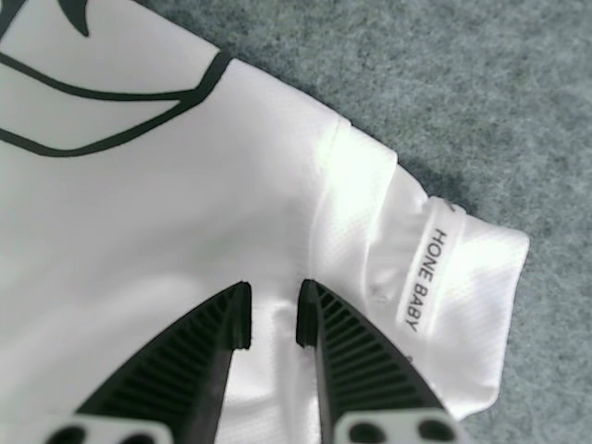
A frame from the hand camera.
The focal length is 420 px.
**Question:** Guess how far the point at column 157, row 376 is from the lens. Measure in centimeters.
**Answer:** 8.8

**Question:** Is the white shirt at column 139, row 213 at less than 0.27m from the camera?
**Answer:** yes

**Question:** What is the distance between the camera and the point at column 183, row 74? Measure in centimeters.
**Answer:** 13.2

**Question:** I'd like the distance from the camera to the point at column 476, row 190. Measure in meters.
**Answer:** 0.136

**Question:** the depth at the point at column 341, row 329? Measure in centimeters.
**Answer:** 10.3

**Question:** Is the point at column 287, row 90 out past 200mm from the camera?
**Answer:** no

